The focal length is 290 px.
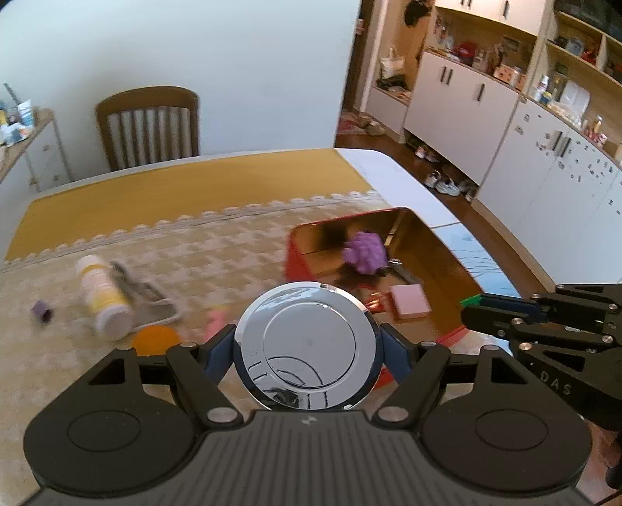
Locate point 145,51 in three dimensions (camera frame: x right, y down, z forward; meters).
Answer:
(-0.586, -0.751, 0.725)

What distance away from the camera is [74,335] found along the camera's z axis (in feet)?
0.801

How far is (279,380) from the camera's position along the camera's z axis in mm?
120

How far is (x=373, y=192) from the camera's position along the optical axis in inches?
19.59

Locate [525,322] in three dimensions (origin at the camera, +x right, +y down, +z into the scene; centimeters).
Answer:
(12.8, 3.7, 13.3)

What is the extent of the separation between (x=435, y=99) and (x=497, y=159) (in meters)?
0.734

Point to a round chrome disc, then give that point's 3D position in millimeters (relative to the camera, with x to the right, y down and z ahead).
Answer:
(307, 346), at (0, 40, 128)

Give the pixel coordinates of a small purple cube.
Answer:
(42, 310)

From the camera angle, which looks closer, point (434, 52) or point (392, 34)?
point (434, 52)

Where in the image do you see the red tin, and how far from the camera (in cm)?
[299, 261], 29.0 cm

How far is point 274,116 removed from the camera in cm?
116.0

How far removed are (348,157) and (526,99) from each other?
65.58 inches

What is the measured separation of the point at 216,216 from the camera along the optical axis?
40.4 centimetres

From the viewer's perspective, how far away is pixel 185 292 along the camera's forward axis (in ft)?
1.022

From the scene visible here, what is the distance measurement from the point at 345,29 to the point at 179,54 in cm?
68.9

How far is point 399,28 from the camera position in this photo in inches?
84.77

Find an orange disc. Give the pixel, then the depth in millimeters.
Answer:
[156, 339], 218 millimeters

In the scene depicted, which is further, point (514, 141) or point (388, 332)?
point (514, 141)

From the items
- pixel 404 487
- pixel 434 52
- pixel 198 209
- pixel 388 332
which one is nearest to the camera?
pixel 404 487

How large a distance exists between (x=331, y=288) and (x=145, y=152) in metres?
1.163

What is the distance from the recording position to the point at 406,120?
2.334 meters
